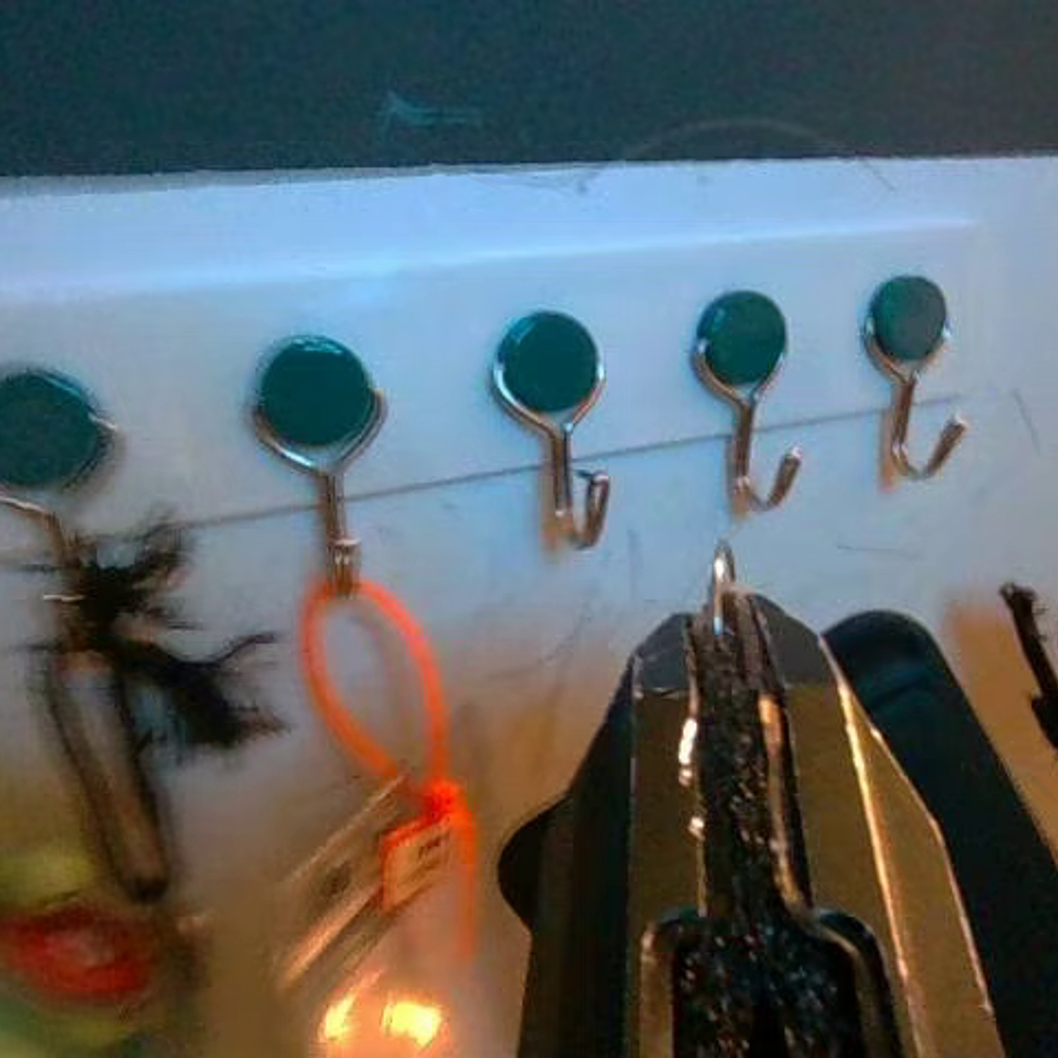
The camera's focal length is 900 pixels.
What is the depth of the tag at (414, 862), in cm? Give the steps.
Physical size ≈ 1.2 cm
Edge pixels: (382, 862), (446, 862)
Size in pixels = 446 - 382 = 64 px
Distance from the camera = focal length * physical size / size in pixels = 900 * 1.2 / 64 = 16.9 cm
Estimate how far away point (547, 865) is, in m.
0.08
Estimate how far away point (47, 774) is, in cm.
14.4
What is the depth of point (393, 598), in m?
0.16
